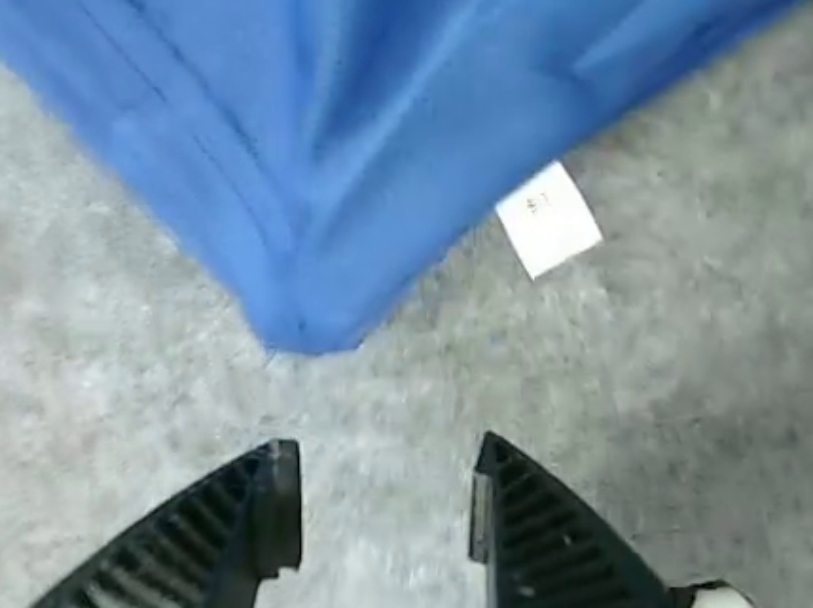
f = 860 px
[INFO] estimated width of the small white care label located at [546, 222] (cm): 1.7
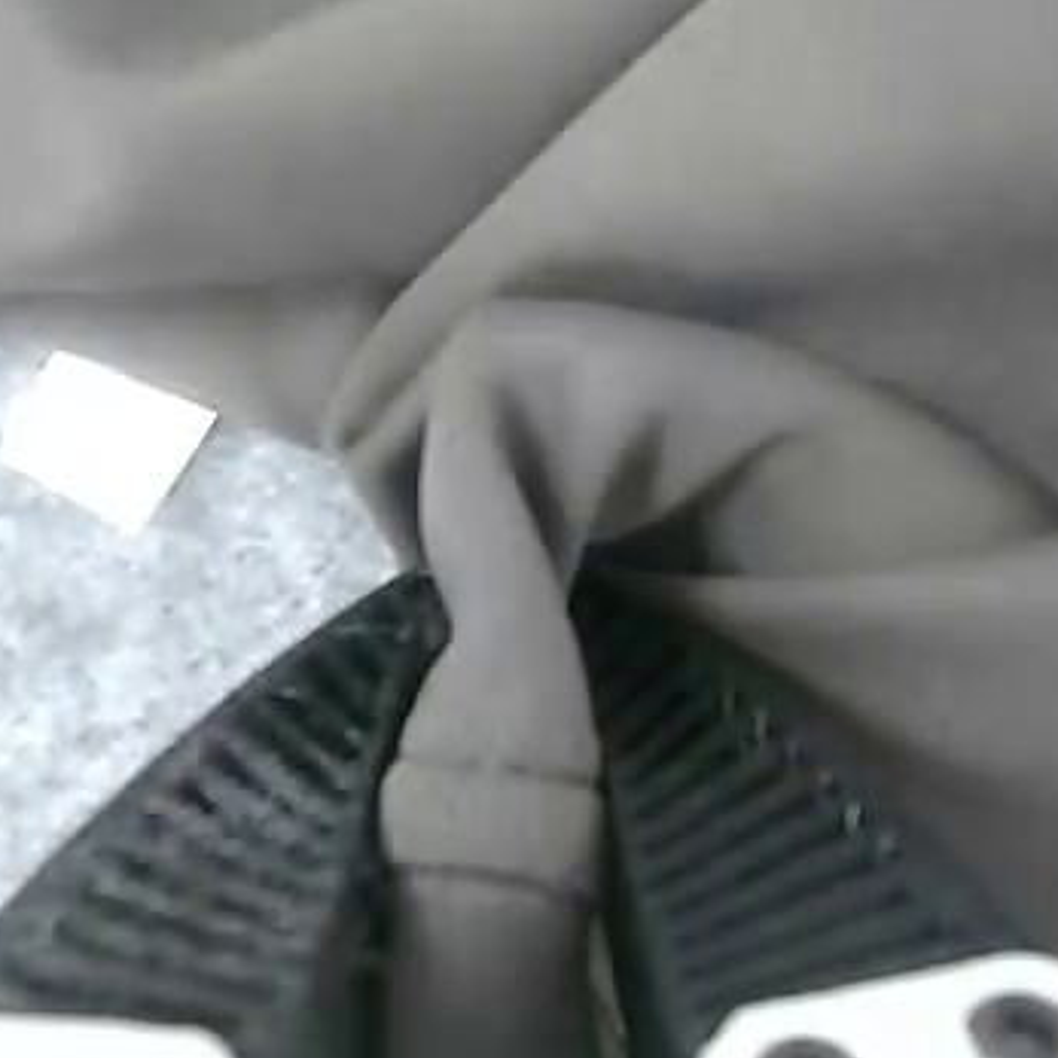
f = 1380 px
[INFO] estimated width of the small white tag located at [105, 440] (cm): 1.5
